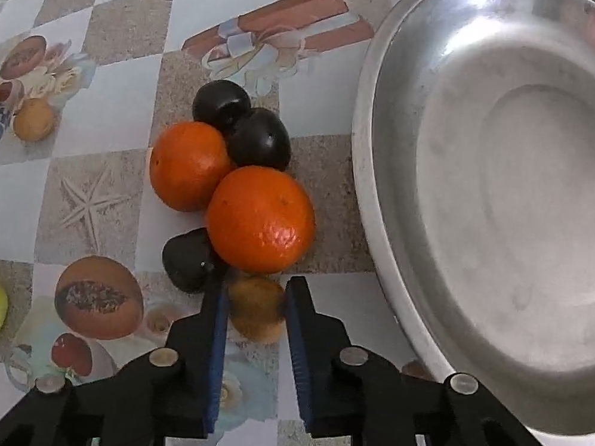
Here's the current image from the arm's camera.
Centring the steel bowl at (533, 173) horizontally in the photo means moving it to the left.
Carrying the orange at (261, 224) to the steel bowl at (533, 173) means a horizontal move to the right in the frame.
